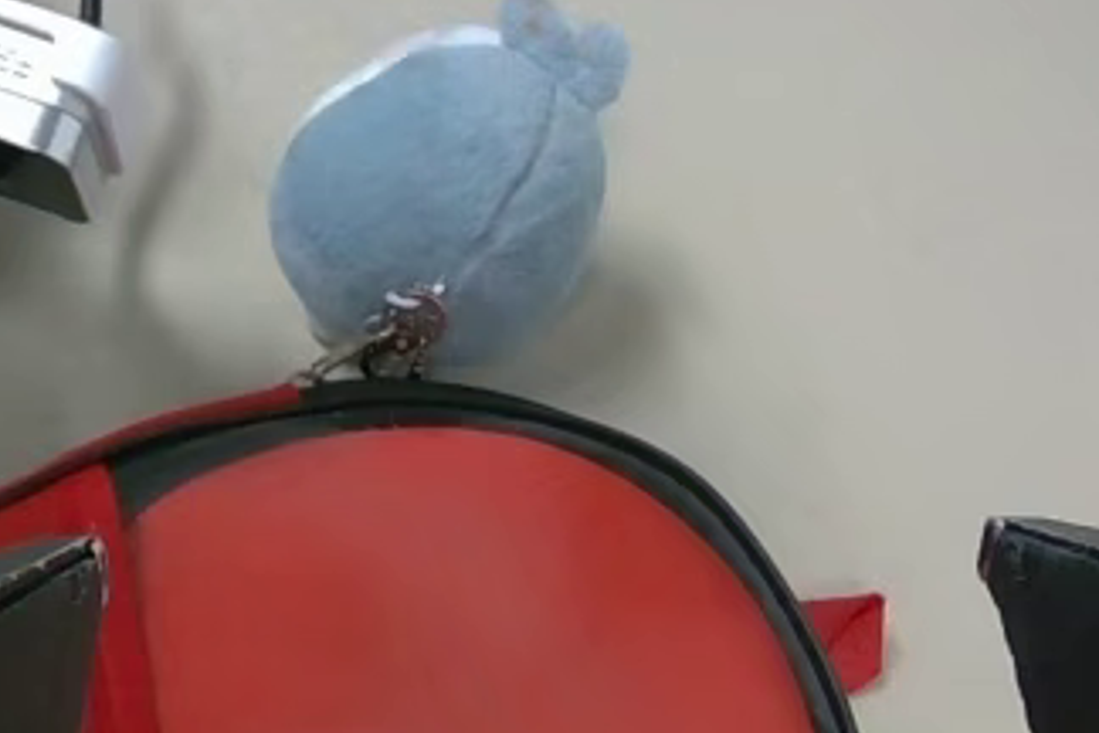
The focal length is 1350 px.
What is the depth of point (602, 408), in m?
0.34
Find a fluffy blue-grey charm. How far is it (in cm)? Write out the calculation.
Position in the image: (442, 174)
Edges: (293, 140), (603, 199)
Apparent span = √((603 − 293)² + (199 − 140)²) = 316 px
Real span ≈ 7.2 cm
Depth = focal length × real span ÷ apparent span = 1350 × 7.2 ÷ 316 = 30.8 cm
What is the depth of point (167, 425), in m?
0.29
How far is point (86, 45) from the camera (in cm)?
24.1
